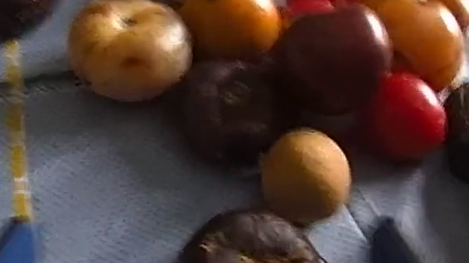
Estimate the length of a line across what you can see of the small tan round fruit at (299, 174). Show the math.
Real size ≈ 2.9 cm
Endpoints: (270, 147), (339, 210)
Size in pixels = √((339 − 270)² + (210 − 147)²) = 93 px
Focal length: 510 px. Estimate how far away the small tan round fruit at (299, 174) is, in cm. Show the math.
Depth = focal length × real size / size in pixels = 510 × 2.9 / 93 = 15.9 cm
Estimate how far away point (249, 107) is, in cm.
16.7
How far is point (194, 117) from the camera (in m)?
0.17
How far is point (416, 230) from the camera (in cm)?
15.6
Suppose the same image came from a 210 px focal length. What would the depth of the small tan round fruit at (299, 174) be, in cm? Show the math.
Depth = focal length × real size / size in pixels = 210 × 2.9 / 93 = 6.5 cm
